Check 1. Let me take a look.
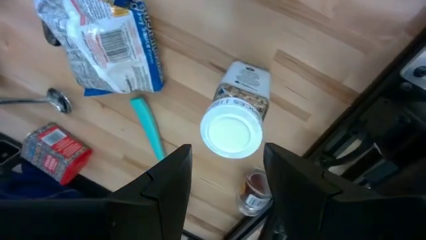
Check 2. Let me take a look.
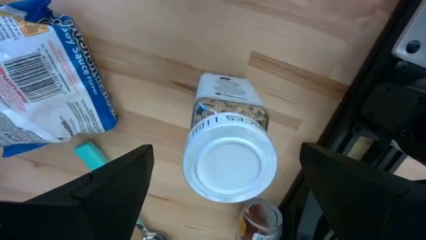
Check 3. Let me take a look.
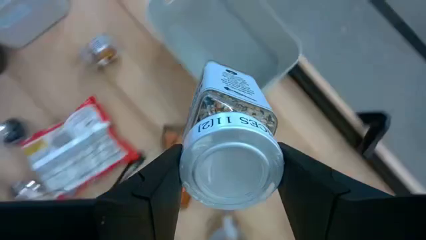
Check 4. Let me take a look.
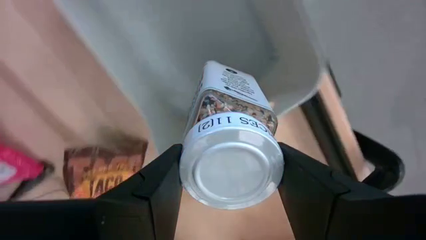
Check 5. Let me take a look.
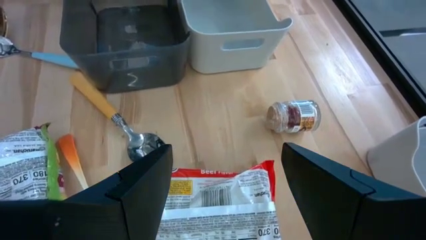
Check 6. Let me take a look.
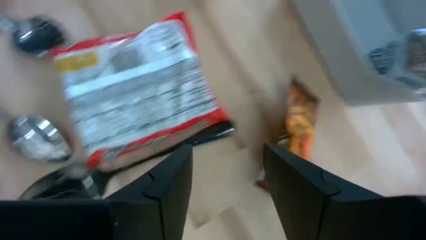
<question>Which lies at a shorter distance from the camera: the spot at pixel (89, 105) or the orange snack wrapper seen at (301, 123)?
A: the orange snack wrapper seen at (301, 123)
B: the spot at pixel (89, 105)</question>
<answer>B</answer>
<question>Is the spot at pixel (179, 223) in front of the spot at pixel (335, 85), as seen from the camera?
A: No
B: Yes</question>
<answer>B</answer>
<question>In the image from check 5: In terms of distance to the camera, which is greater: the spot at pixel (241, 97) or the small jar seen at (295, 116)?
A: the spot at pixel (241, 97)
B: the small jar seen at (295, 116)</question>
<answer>A</answer>
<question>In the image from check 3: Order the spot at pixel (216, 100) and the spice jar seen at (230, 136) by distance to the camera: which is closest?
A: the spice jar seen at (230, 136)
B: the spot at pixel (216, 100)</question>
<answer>A</answer>
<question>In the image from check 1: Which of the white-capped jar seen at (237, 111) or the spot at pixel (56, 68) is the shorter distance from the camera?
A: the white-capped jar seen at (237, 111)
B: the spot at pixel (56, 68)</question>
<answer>A</answer>
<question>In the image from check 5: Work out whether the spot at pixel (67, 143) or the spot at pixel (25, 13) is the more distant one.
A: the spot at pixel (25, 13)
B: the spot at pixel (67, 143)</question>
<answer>A</answer>
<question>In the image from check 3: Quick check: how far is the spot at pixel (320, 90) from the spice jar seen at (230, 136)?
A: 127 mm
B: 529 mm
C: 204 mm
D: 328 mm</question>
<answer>D</answer>
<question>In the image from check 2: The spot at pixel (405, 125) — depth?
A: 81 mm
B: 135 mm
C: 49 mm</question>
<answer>B</answer>
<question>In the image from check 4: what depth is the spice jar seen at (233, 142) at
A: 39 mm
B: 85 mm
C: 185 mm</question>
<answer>B</answer>
